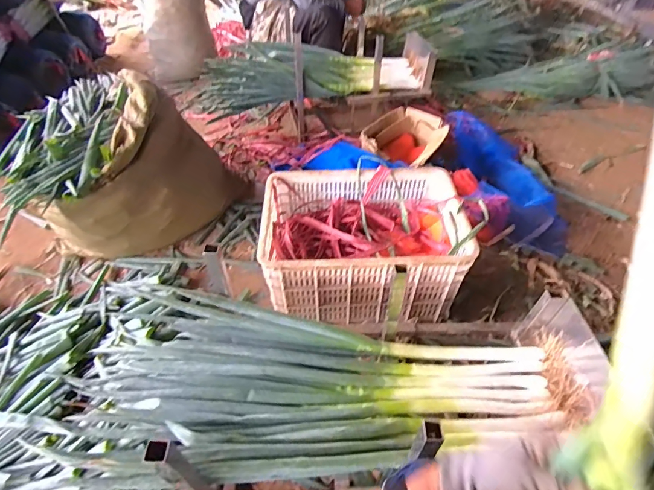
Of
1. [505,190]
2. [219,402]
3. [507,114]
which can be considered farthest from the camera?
[507,114]

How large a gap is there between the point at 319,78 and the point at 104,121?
0.846 meters

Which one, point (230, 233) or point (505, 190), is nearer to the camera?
point (230, 233)

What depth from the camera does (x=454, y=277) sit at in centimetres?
93.4

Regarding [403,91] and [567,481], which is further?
[403,91]

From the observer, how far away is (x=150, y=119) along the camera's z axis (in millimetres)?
1067

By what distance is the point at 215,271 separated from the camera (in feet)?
2.198

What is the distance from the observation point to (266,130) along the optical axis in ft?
5.823

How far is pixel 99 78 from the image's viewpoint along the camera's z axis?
47.90 inches

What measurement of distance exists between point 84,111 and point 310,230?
748 millimetres

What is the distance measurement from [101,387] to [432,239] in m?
0.891

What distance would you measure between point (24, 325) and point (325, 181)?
932 millimetres

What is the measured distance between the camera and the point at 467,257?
0.886m

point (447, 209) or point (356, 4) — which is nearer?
point (447, 209)

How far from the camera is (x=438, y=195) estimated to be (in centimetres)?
111.6

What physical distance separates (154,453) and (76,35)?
2267 millimetres

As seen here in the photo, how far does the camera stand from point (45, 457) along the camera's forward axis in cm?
79.9

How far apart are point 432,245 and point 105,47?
2.218m

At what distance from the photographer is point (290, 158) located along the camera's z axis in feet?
5.202

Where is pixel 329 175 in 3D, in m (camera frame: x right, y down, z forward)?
(0.007, -0.204, 1.103)

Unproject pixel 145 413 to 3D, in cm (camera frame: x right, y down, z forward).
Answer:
(-31.7, 29.5, 65.7)

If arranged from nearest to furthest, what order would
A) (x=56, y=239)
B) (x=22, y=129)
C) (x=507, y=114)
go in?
1. (x=22, y=129)
2. (x=56, y=239)
3. (x=507, y=114)

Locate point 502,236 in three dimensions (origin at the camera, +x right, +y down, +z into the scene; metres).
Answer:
(0.602, -0.030, 1.290)
